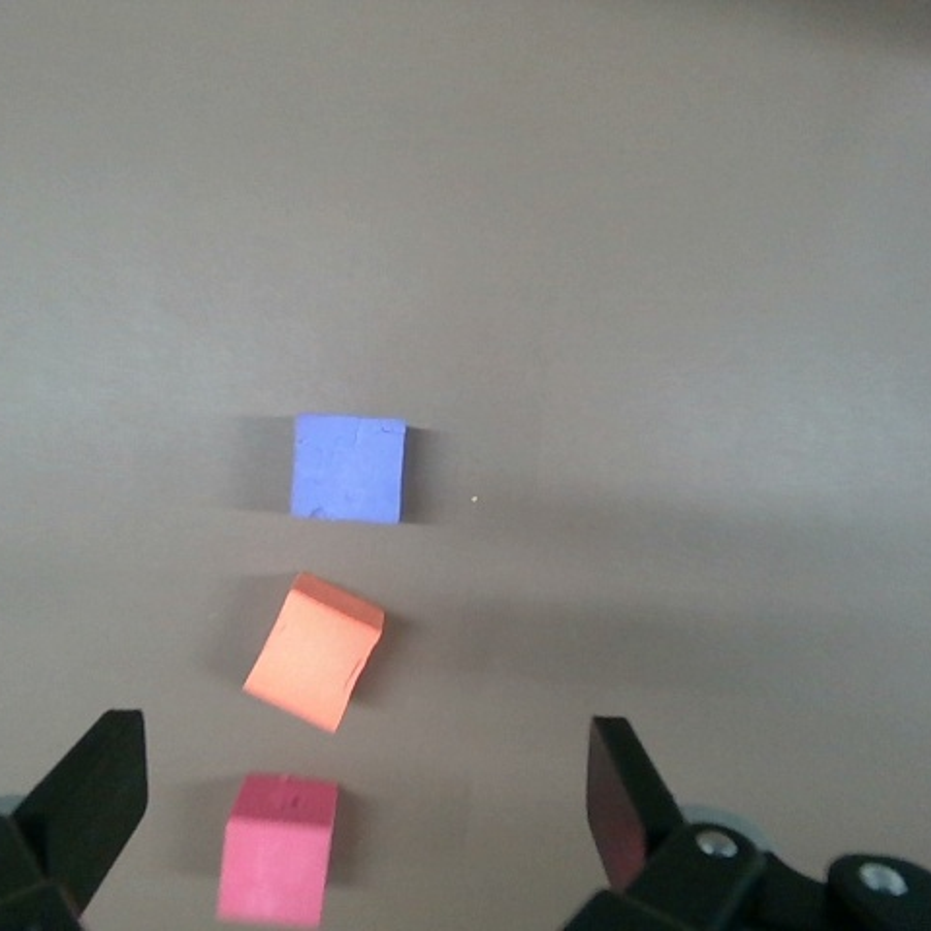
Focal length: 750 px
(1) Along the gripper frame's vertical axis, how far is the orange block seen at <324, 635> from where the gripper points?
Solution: down: 5.4 cm
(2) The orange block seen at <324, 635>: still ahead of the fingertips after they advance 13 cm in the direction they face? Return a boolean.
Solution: true
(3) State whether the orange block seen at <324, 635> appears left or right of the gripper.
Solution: left
